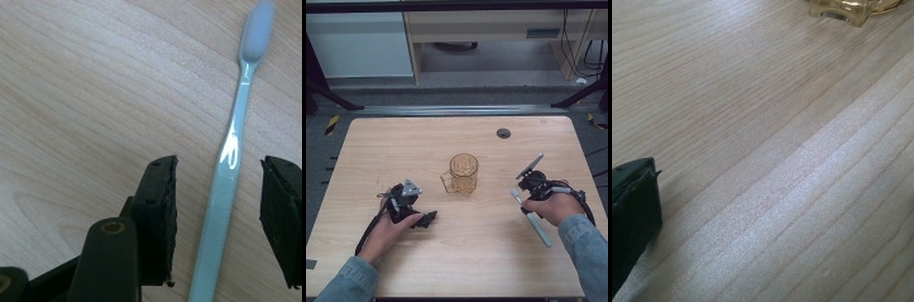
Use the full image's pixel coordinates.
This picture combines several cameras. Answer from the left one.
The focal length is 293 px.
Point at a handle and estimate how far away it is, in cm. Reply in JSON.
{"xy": [220, 181], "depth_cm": 15.1}
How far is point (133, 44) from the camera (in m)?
0.149
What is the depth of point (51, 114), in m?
0.150
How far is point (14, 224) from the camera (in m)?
0.152
